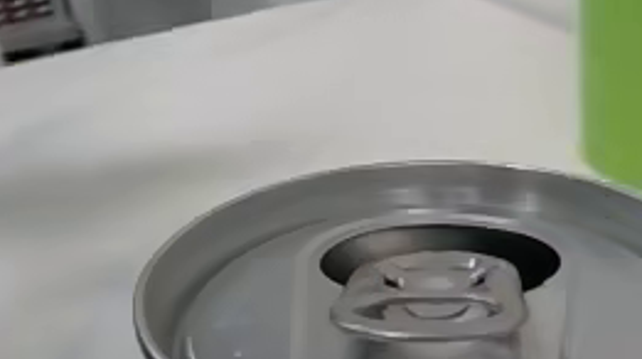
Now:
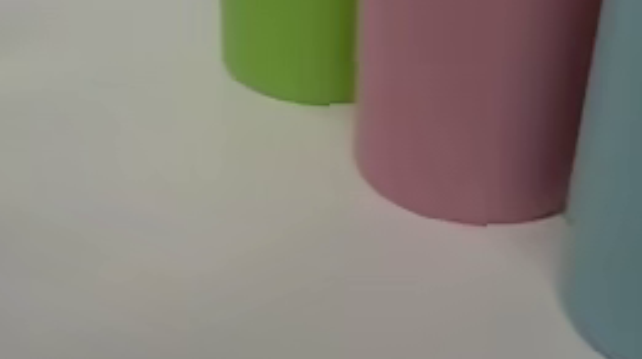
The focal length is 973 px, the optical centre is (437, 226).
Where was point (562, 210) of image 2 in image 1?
out of view
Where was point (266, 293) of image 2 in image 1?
out of view
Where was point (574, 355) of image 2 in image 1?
out of view
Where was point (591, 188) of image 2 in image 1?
out of view
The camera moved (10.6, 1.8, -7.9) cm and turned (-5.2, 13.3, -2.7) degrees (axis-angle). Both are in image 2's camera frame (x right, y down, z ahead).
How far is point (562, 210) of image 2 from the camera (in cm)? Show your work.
Same point in image 1: out of view, so can't triangulate
Depth by eye: about 57.8 cm
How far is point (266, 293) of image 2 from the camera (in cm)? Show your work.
Same point in image 1: out of view, so can't triangulate
Depth by eye: about 48.8 cm
